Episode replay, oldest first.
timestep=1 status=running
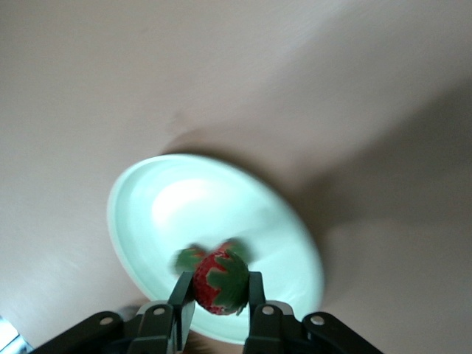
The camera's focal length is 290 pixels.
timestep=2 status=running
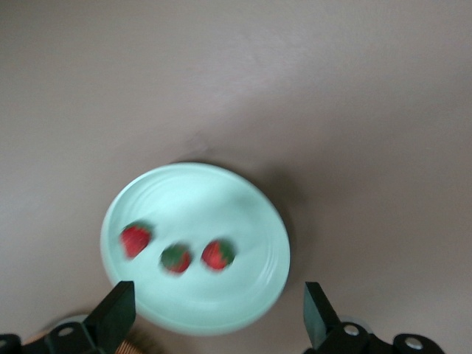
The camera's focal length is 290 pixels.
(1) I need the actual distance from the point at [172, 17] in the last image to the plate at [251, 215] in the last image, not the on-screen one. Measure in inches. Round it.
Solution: 8 in
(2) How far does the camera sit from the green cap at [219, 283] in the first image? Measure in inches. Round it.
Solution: 5 in
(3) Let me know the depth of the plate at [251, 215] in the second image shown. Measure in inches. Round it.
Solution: 12 in
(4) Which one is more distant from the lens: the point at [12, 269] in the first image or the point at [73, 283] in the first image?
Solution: the point at [12, 269] in the first image
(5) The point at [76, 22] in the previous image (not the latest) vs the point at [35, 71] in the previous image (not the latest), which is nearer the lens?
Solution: the point at [76, 22] in the previous image (not the latest)
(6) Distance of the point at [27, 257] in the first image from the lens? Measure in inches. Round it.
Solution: 17 in
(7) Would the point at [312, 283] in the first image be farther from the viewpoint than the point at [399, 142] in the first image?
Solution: yep
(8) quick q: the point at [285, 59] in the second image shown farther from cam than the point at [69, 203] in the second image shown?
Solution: nope
